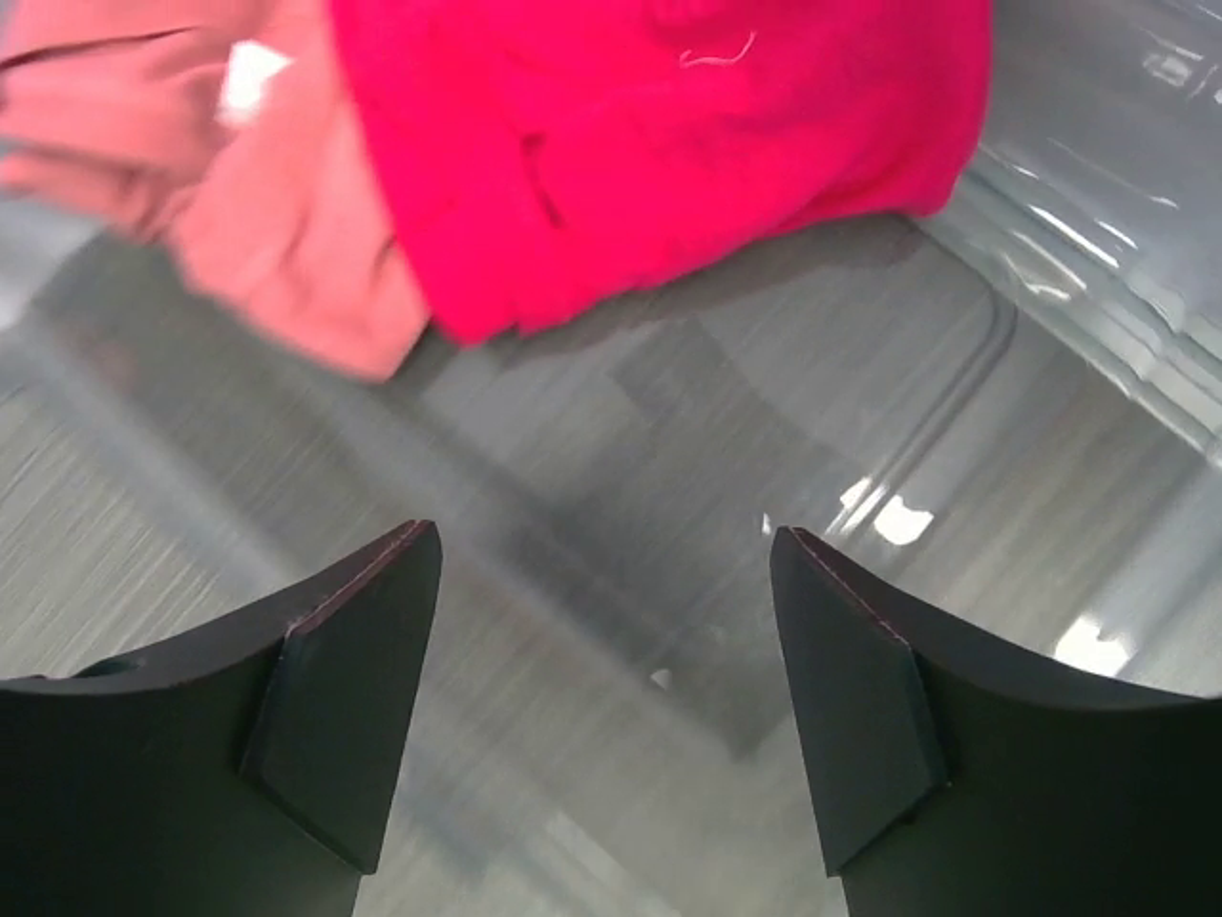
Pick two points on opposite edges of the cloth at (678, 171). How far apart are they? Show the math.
Physical size ≈ 20.6 cm
Opposite edges: (377, 171), (959, 171)
Apparent size = 959 - 377 = 582 px
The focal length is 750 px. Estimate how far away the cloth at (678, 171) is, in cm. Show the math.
Distance from the camera = focal length × physical size / apparent size = 750 × 20.6 / 582 = 26.5 cm
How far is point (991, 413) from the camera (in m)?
0.278
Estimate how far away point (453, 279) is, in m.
0.276
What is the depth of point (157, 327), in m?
0.343
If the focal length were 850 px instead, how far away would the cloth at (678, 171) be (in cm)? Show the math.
Distance from the camera = focal length × physical size / apparent size = 850 × 20.6 / 582 = 30.1 cm
